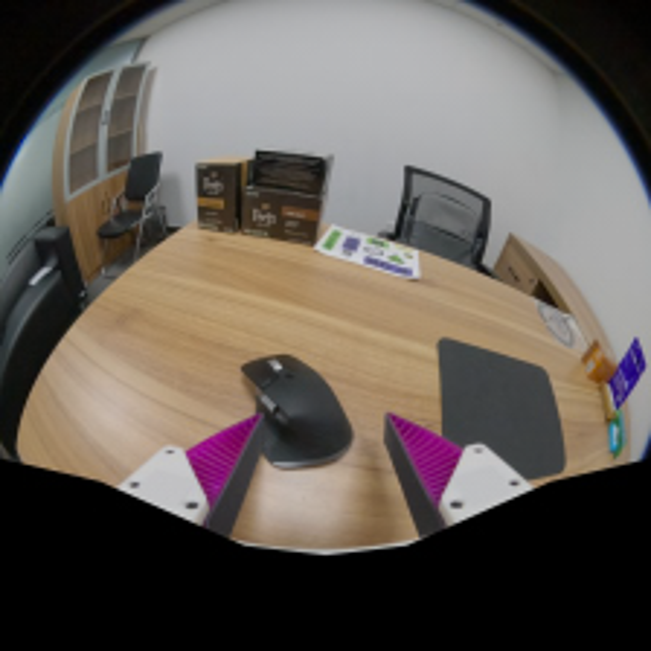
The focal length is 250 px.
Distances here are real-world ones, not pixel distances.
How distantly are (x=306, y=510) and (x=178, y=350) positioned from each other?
21.4 cm

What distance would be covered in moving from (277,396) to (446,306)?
0.324m

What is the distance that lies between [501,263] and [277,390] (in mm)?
1438

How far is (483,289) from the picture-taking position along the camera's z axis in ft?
1.555

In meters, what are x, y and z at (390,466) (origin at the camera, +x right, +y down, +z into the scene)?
(0.060, 0.130, 0.202)

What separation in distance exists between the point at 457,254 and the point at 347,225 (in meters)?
0.975

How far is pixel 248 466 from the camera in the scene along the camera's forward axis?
0.375ft

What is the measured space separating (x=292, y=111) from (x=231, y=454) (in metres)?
1.757

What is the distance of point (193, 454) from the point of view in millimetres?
99

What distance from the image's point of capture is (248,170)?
39.6 centimetres

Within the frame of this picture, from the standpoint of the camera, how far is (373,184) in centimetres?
141.5

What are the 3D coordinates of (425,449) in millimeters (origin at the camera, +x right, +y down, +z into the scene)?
(51, 63, 111)

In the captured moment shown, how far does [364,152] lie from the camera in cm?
128.3

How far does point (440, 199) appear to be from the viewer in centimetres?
78.0

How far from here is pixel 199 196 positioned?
15.91 inches

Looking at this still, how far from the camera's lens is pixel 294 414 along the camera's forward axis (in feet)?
0.605

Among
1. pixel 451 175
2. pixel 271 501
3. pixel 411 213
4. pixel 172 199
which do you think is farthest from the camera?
pixel 172 199

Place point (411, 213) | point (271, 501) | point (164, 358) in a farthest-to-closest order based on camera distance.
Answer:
point (411, 213) → point (164, 358) → point (271, 501)

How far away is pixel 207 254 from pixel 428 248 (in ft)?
2.383

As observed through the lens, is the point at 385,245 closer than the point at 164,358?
No

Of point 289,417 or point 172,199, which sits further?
point 172,199

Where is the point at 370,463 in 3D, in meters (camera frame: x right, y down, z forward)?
(0.040, 0.125, 0.203)

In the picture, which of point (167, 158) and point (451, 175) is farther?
point (167, 158)
